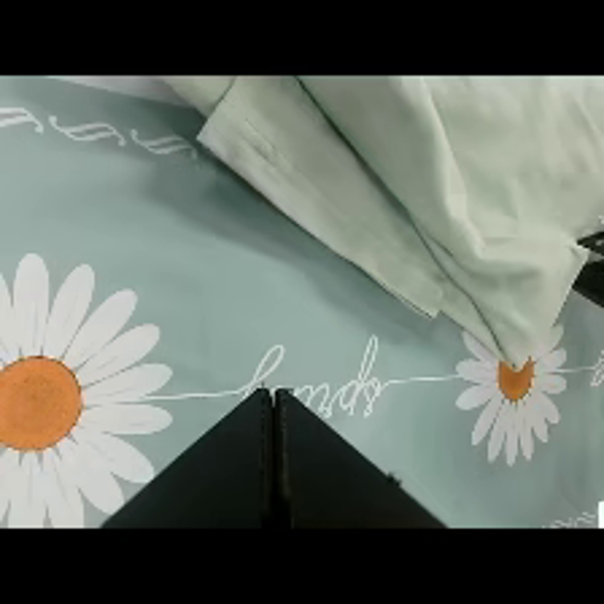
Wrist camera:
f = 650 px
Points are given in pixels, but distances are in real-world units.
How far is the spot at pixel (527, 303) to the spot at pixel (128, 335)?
10.2 in
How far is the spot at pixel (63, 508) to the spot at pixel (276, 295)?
5.5 in
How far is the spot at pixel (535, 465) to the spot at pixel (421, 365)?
5.5 in
